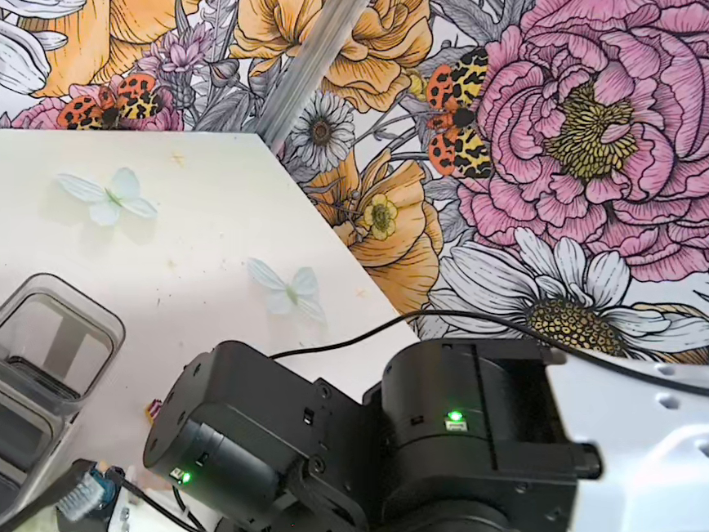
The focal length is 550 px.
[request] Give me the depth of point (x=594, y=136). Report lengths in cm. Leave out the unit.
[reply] 71.0
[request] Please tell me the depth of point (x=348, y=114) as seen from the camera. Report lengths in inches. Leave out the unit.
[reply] 34.7
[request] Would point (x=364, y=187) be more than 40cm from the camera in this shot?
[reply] yep
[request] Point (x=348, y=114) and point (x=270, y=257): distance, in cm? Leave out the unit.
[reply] 29.2
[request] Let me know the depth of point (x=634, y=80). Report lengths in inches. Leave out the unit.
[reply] 26.8
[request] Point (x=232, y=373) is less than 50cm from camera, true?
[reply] yep
